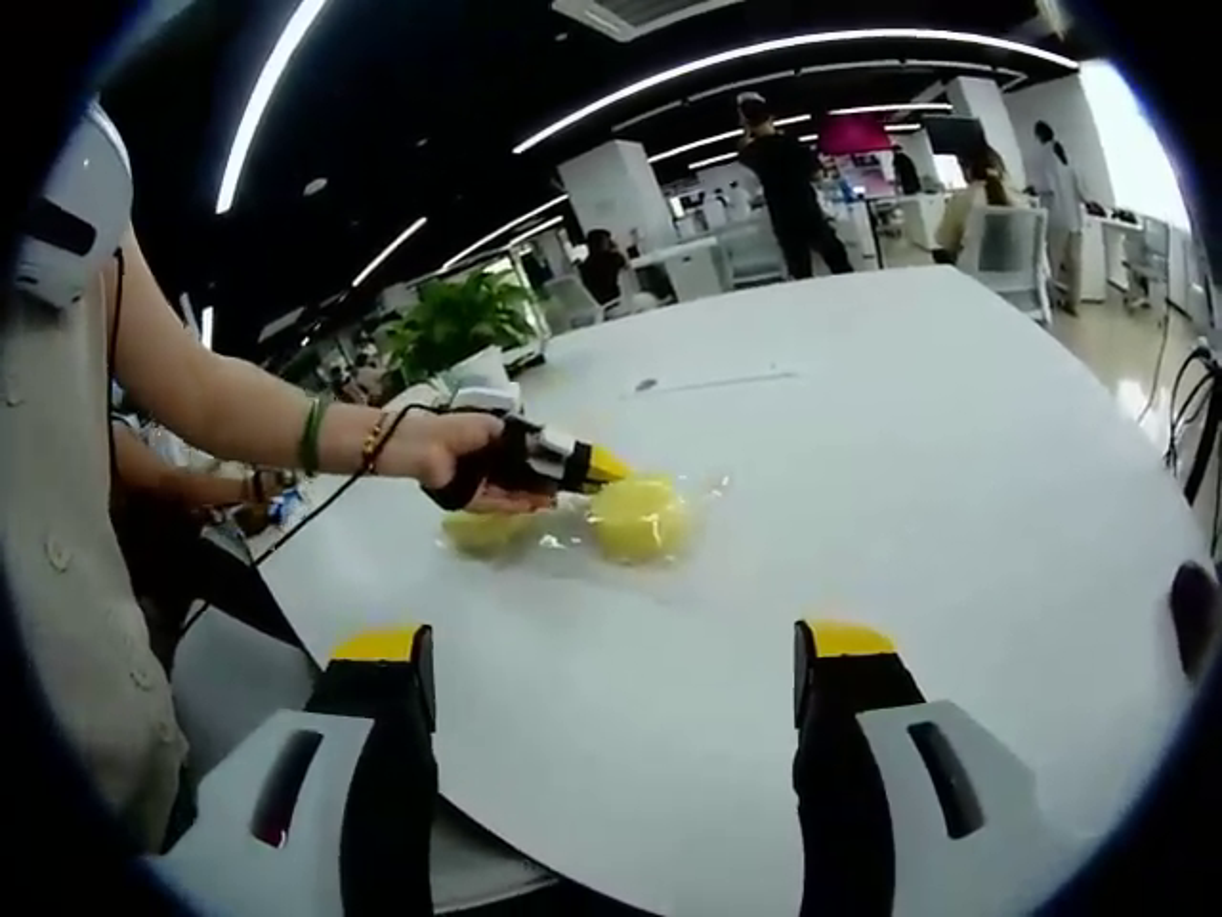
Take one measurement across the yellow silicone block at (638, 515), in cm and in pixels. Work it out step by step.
True size ≈ 7.5 cm
Edges: (629, 477), (650, 559)
Apparent size = √((650 − 629)² + (559 − 477)²) = 85 px
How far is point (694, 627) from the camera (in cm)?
25.1
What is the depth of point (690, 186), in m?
4.939
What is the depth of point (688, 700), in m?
0.206
